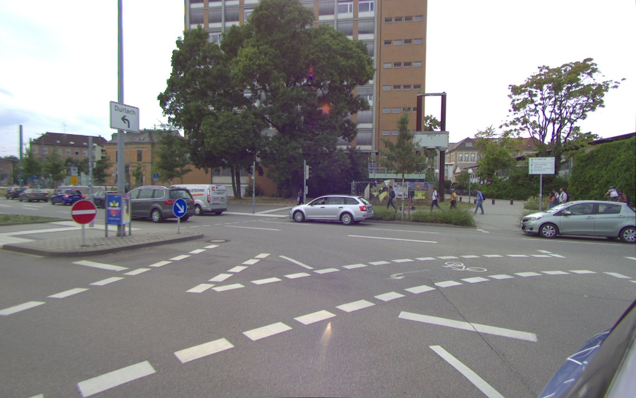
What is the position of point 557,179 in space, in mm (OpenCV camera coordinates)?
(31120, -1922, 41882)

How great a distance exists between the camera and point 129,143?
246 feet

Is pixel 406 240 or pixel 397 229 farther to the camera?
pixel 397 229

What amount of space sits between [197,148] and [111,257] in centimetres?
2905

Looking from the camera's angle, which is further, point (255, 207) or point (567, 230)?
point (255, 207)

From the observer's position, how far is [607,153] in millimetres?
31758

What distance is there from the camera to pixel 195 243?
30.5ft

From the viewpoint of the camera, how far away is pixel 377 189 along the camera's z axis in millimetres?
28653

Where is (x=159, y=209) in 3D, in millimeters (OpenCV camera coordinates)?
(-7313, 666, 15578)

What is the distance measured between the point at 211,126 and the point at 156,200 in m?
13.1

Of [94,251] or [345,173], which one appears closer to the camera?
[94,251]

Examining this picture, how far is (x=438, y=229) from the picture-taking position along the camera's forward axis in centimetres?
1475

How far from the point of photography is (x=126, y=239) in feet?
29.4

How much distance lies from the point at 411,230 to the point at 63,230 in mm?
13268

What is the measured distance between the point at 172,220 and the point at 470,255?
45.2 feet

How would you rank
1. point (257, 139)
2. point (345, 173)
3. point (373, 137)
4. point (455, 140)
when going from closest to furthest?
point (257, 139) < point (455, 140) < point (345, 173) < point (373, 137)

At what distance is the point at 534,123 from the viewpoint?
45.0 meters

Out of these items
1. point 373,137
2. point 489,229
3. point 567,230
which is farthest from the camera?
point 373,137

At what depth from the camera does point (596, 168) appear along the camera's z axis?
106 ft

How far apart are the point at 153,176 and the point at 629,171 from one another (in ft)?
152

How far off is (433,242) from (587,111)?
40030mm

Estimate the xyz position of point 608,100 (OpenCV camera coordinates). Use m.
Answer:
(32.16, -9.91, 35.91)

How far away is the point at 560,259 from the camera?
797 cm
